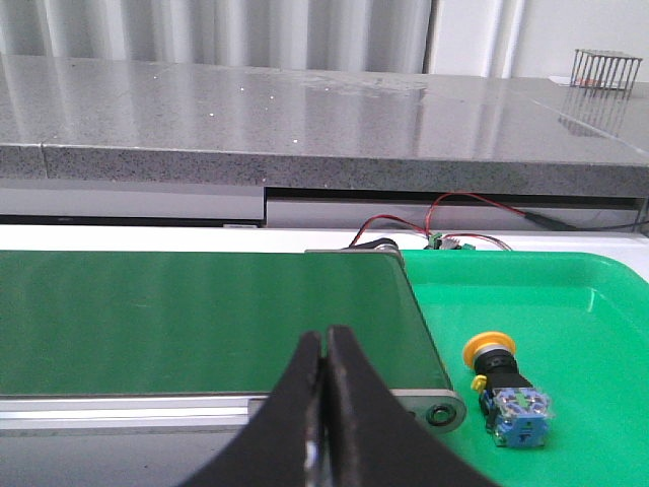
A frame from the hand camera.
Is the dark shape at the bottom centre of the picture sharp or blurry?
Blurry
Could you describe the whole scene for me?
A dark green flat panel with metal edges sits beside a brighter green surface, where a small item with an orange round end, a black middle and a glittery end is lying. Behind them are red wires and a grey speckled slab with a wire basket-like object on it. A blurred dark shape pokes up from the bottom edge.
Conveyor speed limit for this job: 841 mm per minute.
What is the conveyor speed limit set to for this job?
841 mm per minute
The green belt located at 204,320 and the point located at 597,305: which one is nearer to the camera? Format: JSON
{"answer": "green belt"}
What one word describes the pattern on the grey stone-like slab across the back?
Speckled
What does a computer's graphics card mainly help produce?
Images on the screen
